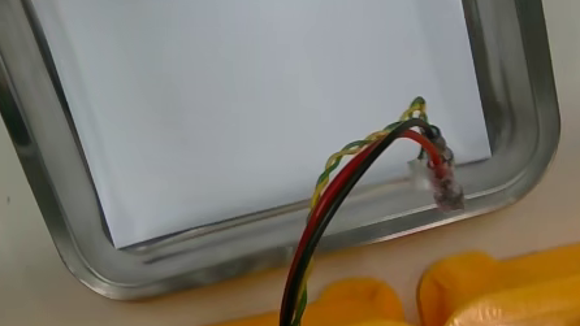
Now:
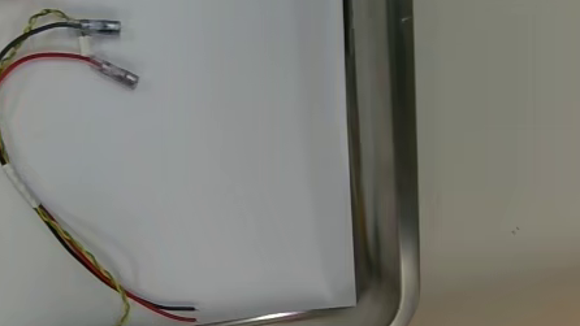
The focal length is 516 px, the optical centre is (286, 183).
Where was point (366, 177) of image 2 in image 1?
[483, 12]
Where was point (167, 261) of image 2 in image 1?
[293, 130]
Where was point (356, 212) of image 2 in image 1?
[479, 55]
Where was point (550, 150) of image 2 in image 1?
out of view
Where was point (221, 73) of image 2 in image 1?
out of view
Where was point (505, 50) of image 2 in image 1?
out of view
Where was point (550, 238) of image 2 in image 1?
out of view
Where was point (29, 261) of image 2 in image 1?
[170, 143]
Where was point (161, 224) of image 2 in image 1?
[283, 92]
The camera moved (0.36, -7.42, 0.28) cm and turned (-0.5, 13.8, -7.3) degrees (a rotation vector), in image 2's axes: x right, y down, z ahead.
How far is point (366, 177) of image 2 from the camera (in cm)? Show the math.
In image 1: (483, 12)
Lens distortion: small
With the camera's turn undone = (483, 12) rotated by (0.5, -13.8, 7.3) degrees = (370, 35)
Disparity in y = 35 - 177 = -142 px
Pixels from centre = 35 - 183 = -148 px
Depth = (focal length * move down - pixels from centre * move ahead) / disparity = (516 * (-7.42) - (-148) * 0.28) / (-142) = (-3828.72 - (-41.44)) / (-142) = -3787.28 / (-142) = 26.7 cm
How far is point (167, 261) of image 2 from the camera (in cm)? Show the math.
In image 1: (293, 130)
Lens distortion: small
With the camera's turn undone = (293, 130) rotated by (0.5, -13.8, 7.3) degrees = (174, 117)
Disparity in y = 117 - 261 = -144 px
Pixels from centre = 117 - 183 = -66 px
Depth = (focal length * move down - pixels from centre * move ahead) / disparity = (516 * (-7.42) - (-66) * 0.28) / (-144) = (-3828.72 - (-18.48)) / (-144) = -3810.24 / (-144) = 26.5 cm
